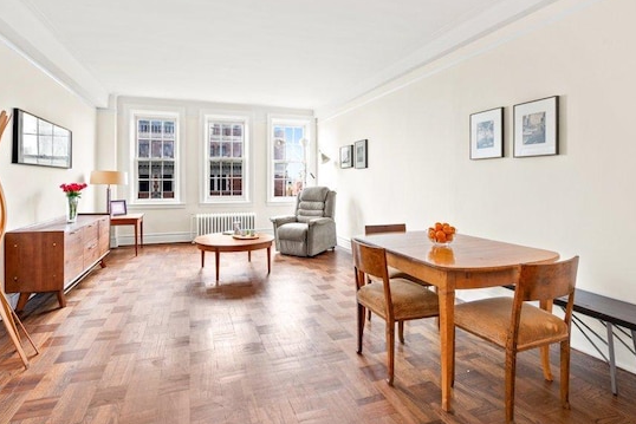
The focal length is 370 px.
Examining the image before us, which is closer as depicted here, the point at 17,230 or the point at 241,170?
the point at 17,230

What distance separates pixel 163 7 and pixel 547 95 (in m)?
3.36

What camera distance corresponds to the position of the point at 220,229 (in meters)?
7.14

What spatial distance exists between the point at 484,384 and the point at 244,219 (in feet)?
18.4

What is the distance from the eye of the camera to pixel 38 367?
2.40m

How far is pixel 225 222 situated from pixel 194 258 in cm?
159

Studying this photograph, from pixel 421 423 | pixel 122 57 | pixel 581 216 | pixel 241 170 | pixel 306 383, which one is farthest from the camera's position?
pixel 241 170

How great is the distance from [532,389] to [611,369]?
0.46 meters

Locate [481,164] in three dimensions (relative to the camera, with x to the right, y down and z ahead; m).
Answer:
(1.59, -0.47, 3.61)

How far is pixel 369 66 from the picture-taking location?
4.91m

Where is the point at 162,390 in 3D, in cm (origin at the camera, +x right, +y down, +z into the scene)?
(-91, 104, 217)

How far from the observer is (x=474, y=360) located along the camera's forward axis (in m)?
2.59

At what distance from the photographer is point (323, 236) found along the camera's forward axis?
597 cm

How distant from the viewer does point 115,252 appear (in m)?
6.15

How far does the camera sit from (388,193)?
5.20 m

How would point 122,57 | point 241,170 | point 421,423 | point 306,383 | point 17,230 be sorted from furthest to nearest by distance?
1. point 241,170
2. point 122,57
3. point 17,230
4. point 306,383
5. point 421,423

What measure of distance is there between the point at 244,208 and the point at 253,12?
4.53 metres

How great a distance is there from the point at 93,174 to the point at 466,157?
5324mm

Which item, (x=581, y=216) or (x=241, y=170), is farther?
(x=241, y=170)

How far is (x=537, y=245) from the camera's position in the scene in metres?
3.08

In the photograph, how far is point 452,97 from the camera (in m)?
3.94

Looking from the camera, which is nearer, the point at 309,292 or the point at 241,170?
the point at 309,292

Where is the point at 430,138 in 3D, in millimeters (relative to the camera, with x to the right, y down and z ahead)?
(1316, -862, 4298)
